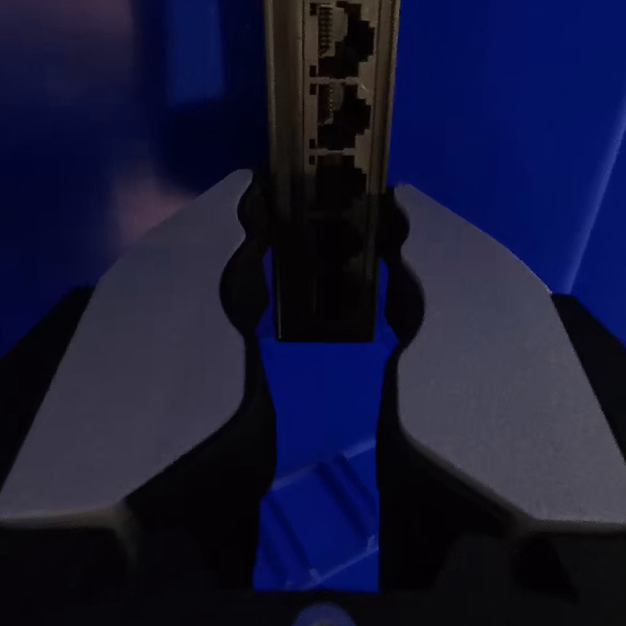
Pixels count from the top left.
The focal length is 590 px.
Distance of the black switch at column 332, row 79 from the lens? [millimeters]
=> About 111 millimeters
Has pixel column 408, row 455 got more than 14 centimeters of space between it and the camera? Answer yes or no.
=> No
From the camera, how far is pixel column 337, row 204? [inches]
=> About 4.8 inches
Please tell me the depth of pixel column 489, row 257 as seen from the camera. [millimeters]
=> About 100 millimeters
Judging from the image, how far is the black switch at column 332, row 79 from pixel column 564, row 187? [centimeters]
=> About 5.9 centimeters
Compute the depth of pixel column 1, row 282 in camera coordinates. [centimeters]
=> About 14.5 centimeters
